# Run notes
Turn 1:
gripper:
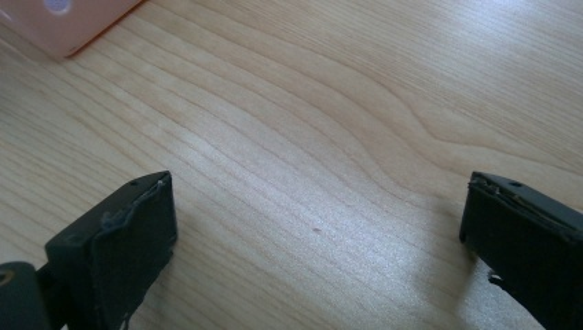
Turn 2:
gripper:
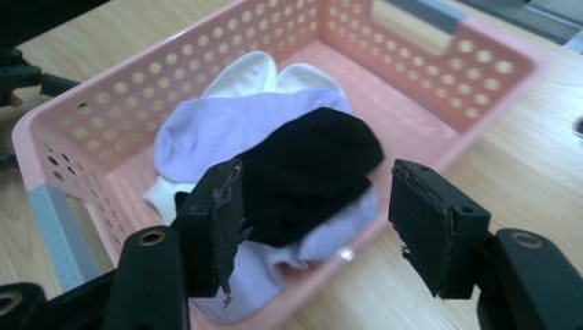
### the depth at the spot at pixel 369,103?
28.4 cm

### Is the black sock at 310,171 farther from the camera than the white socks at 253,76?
no

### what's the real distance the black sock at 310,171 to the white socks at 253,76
12.5 cm

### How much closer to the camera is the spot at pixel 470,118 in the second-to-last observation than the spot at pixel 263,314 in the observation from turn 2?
8.6 cm

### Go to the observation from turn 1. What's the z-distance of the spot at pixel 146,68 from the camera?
12.7 cm

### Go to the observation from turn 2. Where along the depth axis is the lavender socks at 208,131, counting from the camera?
27.0 cm

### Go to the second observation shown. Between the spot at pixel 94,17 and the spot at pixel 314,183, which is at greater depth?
the spot at pixel 94,17

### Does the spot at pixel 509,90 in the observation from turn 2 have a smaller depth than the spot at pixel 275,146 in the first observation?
no

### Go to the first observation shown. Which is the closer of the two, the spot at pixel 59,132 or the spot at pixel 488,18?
the spot at pixel 59,132

